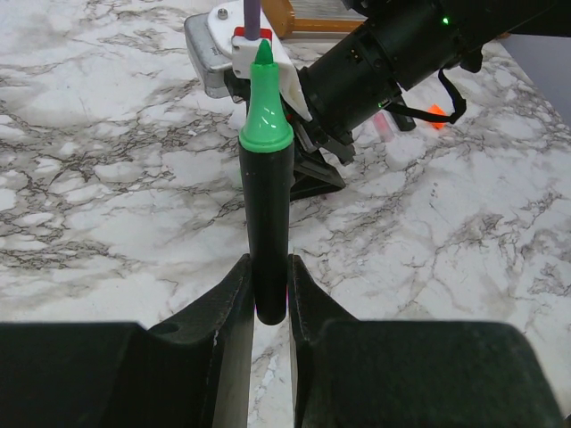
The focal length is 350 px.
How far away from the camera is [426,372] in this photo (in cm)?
3.2

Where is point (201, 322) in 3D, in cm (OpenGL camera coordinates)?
(-2.0, -2.4, -7.9)

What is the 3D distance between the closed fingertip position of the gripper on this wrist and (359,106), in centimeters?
14.8

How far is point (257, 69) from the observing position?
94 millimetres

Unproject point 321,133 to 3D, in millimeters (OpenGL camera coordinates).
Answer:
(22, 58, -237)

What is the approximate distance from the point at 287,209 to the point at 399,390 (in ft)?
0.278

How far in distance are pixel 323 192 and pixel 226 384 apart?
263mm

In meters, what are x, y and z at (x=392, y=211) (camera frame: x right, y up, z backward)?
(0.117, 0.007, -0.396)

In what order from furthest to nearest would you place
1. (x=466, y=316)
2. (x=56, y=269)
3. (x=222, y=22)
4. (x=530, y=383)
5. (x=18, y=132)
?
(x=466, y=316) > (x=18, y=132) > (x=56, y=269) > (x=222, y=22) > (x=530, y=383)

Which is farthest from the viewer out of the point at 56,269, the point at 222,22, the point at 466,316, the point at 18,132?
the point at 466,316

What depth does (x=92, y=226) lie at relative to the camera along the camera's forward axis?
289mm

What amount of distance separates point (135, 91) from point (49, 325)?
382 millimetres

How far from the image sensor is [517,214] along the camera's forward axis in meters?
0.461

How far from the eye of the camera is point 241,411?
94mm

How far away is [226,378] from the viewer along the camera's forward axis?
71 mm

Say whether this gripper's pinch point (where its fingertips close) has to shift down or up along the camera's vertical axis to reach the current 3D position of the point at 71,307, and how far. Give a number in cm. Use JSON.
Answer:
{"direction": "down", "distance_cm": 4.7}

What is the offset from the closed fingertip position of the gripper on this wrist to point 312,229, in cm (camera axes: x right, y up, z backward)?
(3.1, 0.7, -20.4)

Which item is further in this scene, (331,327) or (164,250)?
(164,250)

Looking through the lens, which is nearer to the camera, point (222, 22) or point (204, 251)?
point (222, 22)

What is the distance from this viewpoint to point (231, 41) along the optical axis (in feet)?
0.593

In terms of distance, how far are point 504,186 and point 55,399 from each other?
21.79 inches

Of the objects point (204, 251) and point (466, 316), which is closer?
point (204, 251)

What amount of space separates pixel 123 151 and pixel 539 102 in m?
0.685

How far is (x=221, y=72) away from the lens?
18.3cm

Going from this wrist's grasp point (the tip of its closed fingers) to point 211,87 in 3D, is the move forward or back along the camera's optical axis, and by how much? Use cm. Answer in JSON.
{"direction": "forward", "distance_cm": 4.0}

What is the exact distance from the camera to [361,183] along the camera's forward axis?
1.315ft

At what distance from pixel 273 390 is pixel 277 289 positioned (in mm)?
184
